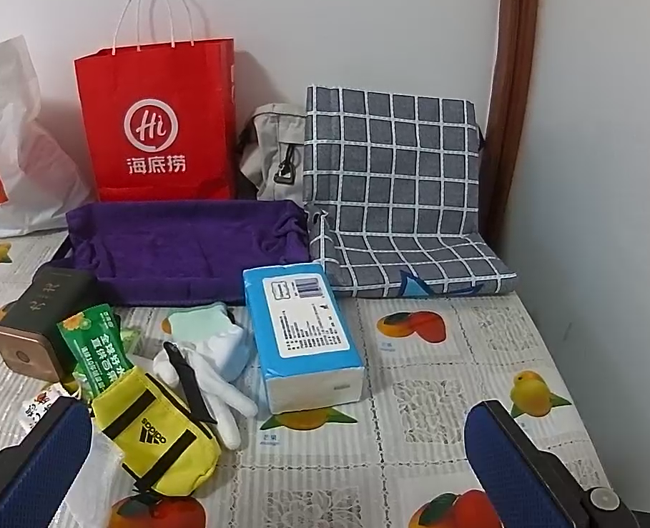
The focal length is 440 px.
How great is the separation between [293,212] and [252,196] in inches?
5.14

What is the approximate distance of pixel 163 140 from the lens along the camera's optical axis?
0.617m

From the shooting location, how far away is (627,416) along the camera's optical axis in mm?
462

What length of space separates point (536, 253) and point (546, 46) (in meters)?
0.364

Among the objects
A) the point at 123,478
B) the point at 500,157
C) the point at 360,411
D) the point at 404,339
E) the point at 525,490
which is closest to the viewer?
the point at 525,490

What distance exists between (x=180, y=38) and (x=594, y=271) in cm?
74.7

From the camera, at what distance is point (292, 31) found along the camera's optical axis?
66.6 centimetres

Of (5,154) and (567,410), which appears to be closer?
(567,410)

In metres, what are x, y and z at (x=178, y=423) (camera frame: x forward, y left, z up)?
(0.332, 0.119, -0.132)

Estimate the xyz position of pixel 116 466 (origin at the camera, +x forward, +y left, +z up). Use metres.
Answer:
(0.271, 0.149, -0.148)

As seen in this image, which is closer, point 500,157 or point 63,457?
point 63,457

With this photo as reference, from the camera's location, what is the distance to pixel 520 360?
1.543 ft

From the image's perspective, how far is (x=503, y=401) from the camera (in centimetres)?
41.7

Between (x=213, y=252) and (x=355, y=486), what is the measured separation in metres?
0.380

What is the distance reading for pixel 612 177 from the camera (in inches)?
20.14

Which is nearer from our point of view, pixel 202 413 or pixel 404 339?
pixel 202 413

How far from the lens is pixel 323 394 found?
39.1cm

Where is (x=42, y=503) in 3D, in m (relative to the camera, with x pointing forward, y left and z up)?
(0.068, 0.058, -0.050)

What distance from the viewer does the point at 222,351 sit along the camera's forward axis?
419 millimetres

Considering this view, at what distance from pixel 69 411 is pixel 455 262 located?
543mm

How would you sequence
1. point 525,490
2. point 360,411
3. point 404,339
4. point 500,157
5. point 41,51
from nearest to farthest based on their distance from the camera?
1. point 525,490
2. point 360,411
3. point 404,339
4. point 41,51
5. point 500,157

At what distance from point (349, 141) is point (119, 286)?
1.193 feet

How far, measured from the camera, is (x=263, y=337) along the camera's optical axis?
15.61 inches
